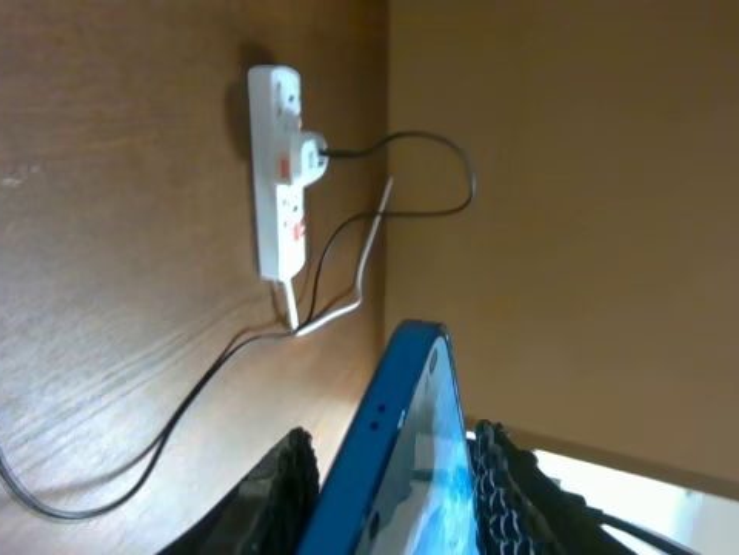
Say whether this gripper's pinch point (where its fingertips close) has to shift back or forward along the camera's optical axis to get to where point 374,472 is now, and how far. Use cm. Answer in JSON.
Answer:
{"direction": "back", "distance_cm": 2.3}

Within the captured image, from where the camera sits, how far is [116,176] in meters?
0.342

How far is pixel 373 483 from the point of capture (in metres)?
0.070

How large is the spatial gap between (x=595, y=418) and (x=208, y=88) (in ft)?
2.635

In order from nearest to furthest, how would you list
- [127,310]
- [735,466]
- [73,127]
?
1. [73,127]
2. [127,310]
3. [735,466]

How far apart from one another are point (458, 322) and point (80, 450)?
669 millimetres

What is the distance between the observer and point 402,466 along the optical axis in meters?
0.079

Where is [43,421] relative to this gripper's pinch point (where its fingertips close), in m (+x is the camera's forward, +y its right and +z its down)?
(0.220, -0.204, 0.054)

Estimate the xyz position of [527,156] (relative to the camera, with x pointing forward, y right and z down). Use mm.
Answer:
(770, 248, -190)

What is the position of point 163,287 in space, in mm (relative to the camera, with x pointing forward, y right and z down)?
(398, -159, 8)

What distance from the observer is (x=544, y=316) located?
0.839 metres

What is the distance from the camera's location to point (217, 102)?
0.429m

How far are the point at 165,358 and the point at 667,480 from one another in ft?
2.819

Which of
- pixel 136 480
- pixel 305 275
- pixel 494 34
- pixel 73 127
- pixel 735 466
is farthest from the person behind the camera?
pixel 735 466

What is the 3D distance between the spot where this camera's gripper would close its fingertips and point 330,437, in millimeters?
721

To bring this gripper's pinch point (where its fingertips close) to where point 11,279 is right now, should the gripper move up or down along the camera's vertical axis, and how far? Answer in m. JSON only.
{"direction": "up", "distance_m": 0.033}

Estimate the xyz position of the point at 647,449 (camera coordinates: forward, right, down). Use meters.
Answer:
(0.842, 0.487, 0.301)

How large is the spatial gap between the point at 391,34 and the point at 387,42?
0.020 meters

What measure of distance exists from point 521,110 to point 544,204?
15.0 centimetres

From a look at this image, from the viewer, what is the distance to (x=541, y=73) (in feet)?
2.385

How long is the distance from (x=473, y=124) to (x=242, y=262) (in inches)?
18.62

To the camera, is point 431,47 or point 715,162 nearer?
point 715,162

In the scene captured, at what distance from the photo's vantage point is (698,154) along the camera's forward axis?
0.676 m

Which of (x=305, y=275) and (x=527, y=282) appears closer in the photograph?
(x=305, y=275)

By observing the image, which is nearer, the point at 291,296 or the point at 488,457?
the point at 488,457

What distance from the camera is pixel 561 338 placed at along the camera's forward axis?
0.839 metres

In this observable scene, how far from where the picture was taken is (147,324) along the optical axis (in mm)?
385
